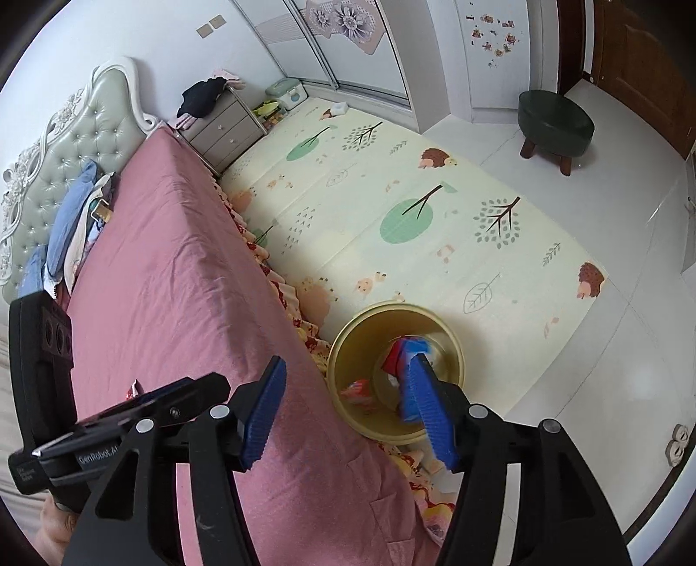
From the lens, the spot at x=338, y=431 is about 394 millimeters away.
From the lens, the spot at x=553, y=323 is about 615 millimeters away.
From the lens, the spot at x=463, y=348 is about 702 millimeters away.
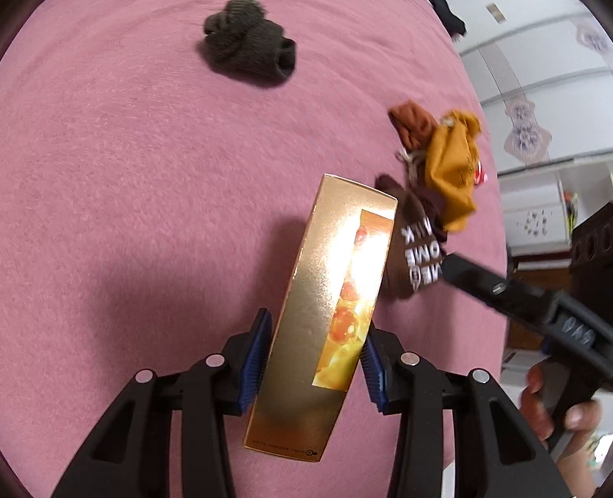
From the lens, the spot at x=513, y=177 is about 1029 millimeters away.
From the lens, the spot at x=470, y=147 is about 163 millimeters away.
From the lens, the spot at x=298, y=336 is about 81 millimeters away.
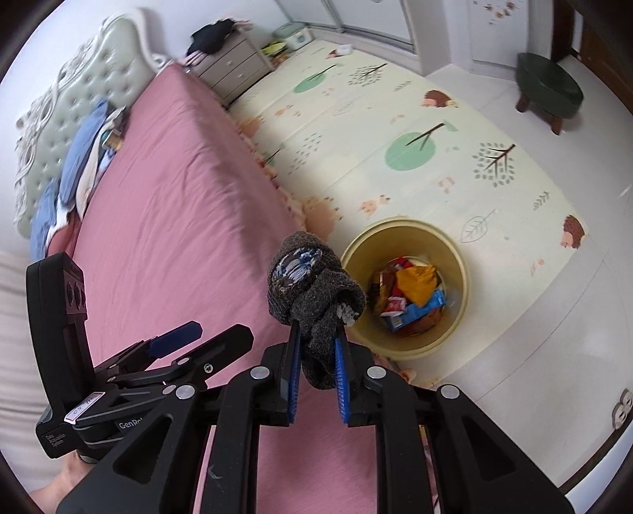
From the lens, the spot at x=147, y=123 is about 694 millimeters away.
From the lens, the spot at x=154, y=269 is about 393 millimeters away.
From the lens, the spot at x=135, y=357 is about 143 millimeters away.
